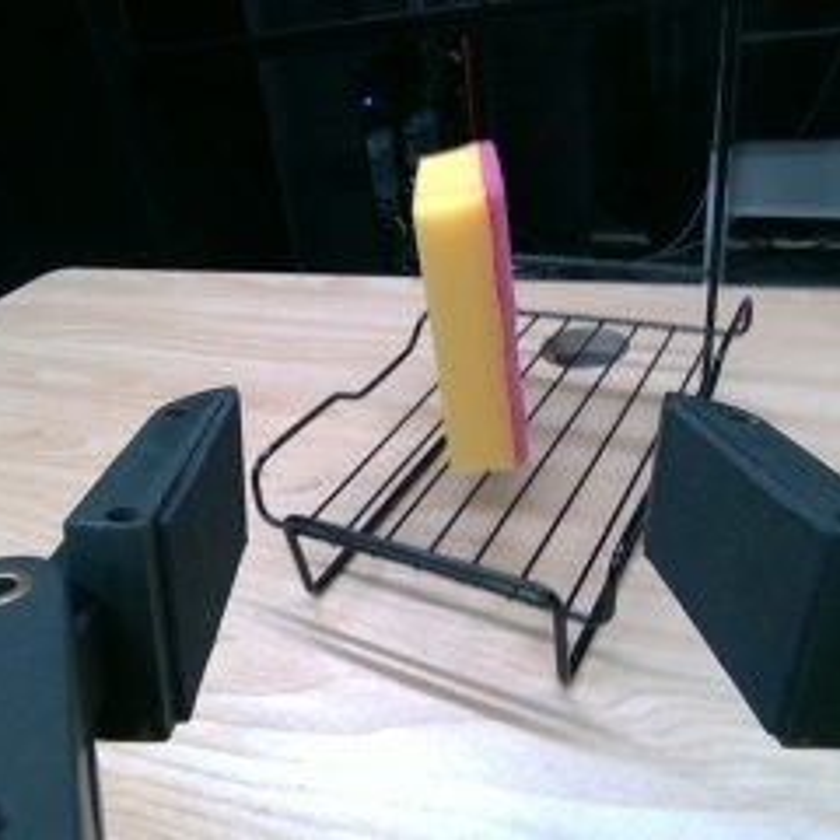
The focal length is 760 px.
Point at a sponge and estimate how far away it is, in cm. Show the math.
Position in the image: (460, 211)
Edge pixels: (430, 311), (513, 303)
Apparent size = sqrt((513 - 430)**2 + (311 - 303)**2) = 83 px
True size ~ 2.9 cm
Distance from the camera = focal length * true size / apparent size = 760 * 2.9 / 83 = 26.6 cm
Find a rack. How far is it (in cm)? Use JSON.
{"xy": [526, 533], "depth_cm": 31.8}
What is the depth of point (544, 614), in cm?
28.0
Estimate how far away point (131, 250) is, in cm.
154.3
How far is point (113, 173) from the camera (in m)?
1.462
